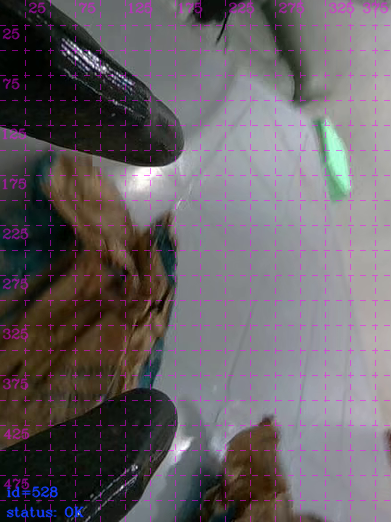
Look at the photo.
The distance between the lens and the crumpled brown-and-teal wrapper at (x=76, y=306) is 0.143m.
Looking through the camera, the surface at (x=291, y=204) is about 0.455m away.
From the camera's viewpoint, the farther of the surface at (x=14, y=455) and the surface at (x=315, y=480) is the surface at (x=315, y=480).
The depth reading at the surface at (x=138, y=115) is 0.074m.
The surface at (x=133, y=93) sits 0.071m from the camera.
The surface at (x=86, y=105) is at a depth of 0.065m.
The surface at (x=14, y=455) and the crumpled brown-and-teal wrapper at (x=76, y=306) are 0.072m apart.
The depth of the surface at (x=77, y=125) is 0.072m.
